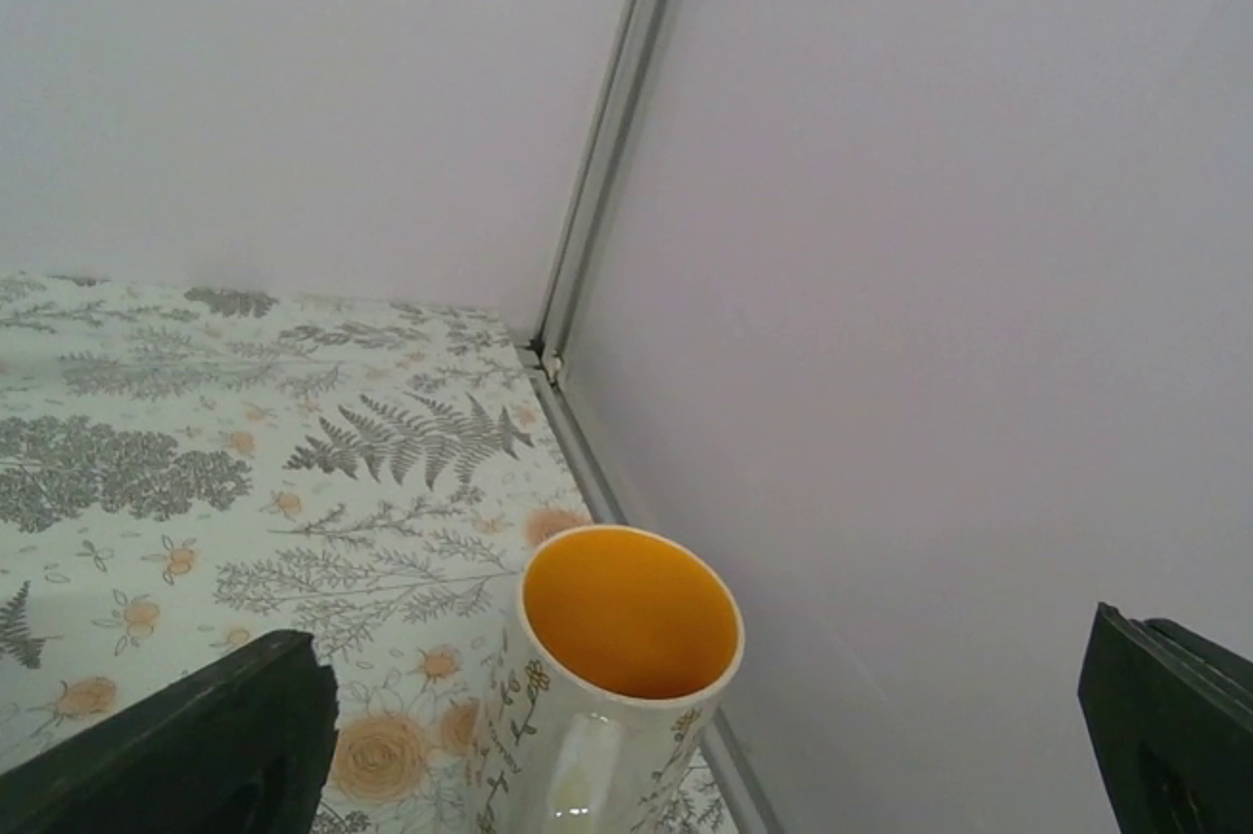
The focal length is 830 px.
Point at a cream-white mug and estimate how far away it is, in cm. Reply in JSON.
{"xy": [622, 637], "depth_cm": 34.6}
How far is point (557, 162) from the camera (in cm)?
64.9
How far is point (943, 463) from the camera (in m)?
0.368
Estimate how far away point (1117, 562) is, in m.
0.298
